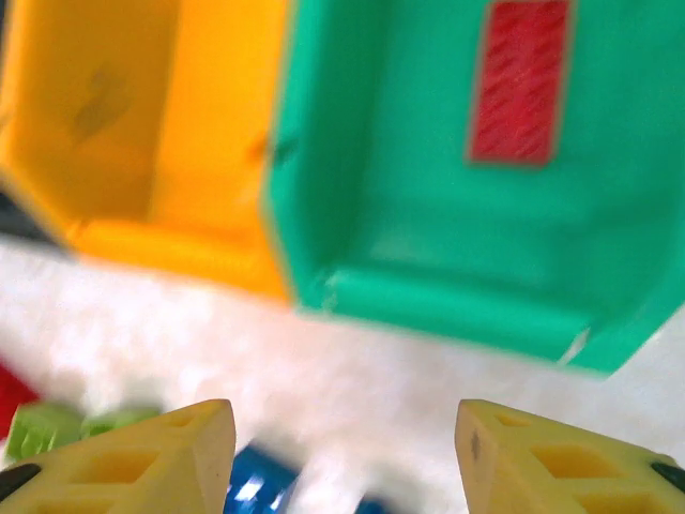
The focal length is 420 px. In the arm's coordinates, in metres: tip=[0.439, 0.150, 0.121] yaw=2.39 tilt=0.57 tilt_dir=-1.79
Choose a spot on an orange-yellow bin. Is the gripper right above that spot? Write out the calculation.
Orange-yellow bin: at (138, 118)
Spot straight below the gripper: (416, 344)
Offset right in the image ≈ -0.139 m
Offset up in the image ≈ 0.115 m
Image right, in the arm's axes = (cos(yaw), sin(yaw)) = (cos(2.39), sin(2.39)) = (-0.731, 0.683)
Image up, in the arm's axes = (-sin(yaw), cos(yaw)) = (-0.683, -0.731)
Move = offset right × image right + offset up × image up = -0.139 × (-0.731, 0.683) + 0.115 × (-0.683, -0.731) = (0.023, -0.179) m
New position = tip + move = (0.439, 0.150) + (0.023, -0.179) = (0.462, -0.029) m
Length of the move = √(0.023² + (-0.179)²) = 0.180 m
Lined up (within 0.02 m)? 0.180 ≥ 0.02, so no
